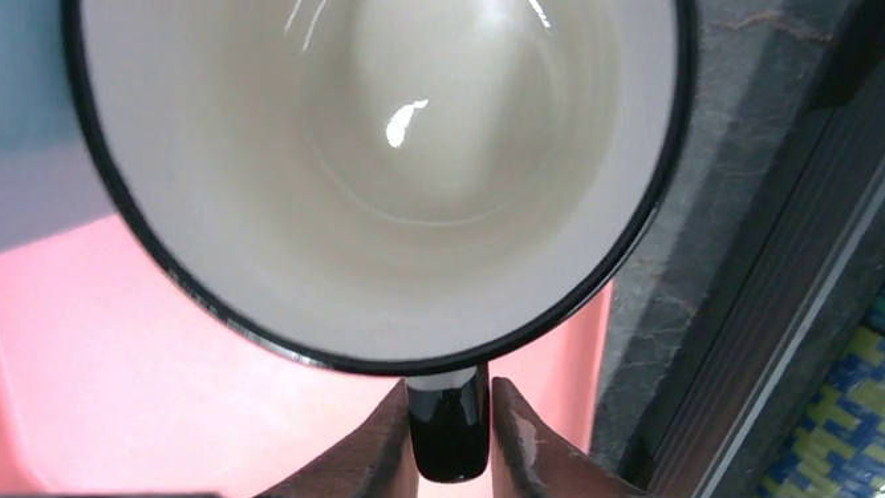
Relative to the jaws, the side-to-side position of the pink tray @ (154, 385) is 10.8 centimeters left.
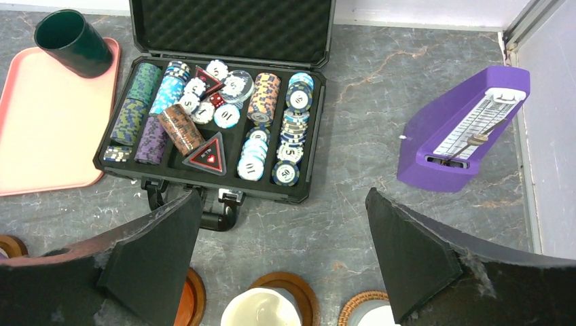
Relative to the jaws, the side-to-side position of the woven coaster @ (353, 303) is 9.2 centimeters right.
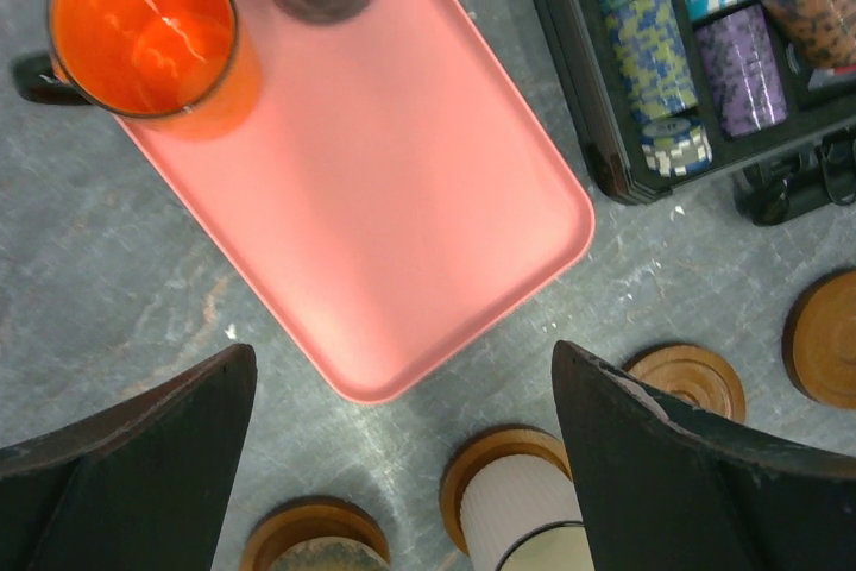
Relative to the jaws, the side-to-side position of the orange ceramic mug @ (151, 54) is 15.8 centimeters left.
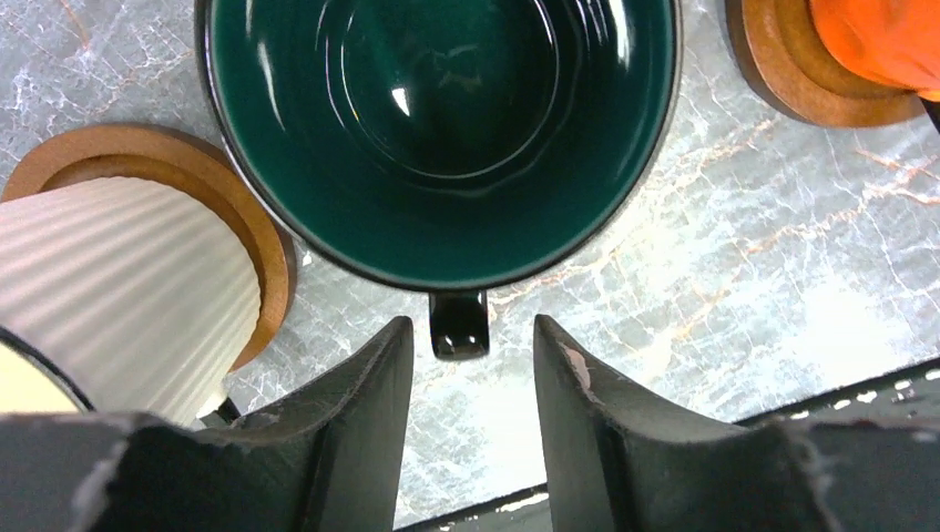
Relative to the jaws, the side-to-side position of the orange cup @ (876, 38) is 11.8 centimeters right.
